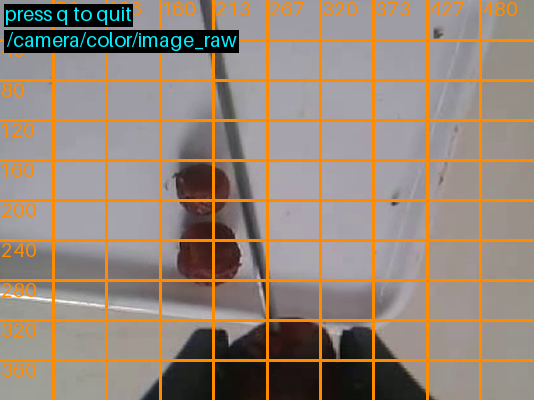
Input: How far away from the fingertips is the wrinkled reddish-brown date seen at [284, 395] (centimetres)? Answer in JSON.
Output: {"estimate_cm": 1.0}
